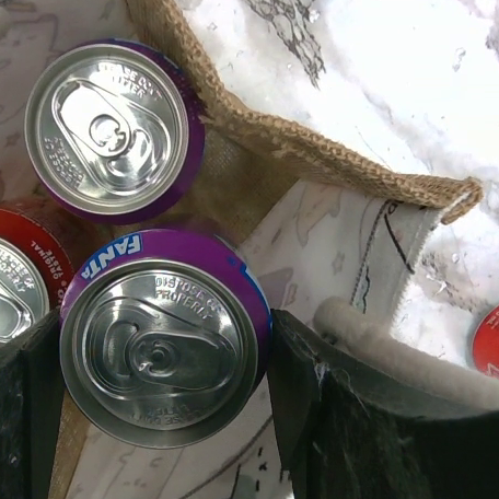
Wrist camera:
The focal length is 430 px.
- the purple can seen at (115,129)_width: 0.06 m
